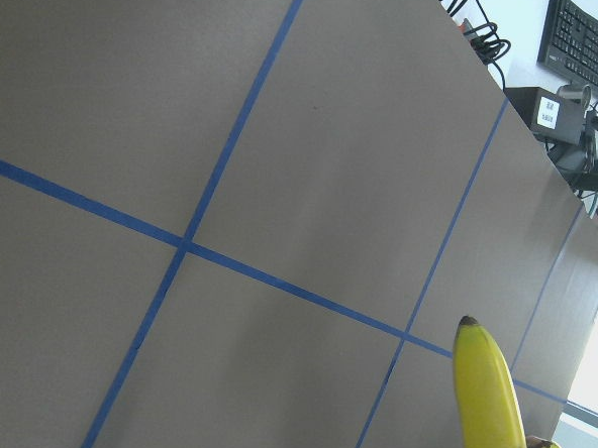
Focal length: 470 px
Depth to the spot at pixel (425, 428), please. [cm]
Depth: 77.5 centimetres.
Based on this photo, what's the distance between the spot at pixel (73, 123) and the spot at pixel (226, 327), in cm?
~24.3 centimetres
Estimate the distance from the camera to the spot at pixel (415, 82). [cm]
Roughly 58.6 centimetres from the viewpoint.
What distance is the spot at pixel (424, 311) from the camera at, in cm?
About 70.3 centimetres.
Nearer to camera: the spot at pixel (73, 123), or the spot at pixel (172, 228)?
The spot at pixel (73, 123) sits closer.
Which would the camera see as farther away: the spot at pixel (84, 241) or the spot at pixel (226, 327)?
The spot at pixel (226, 327) is farther.
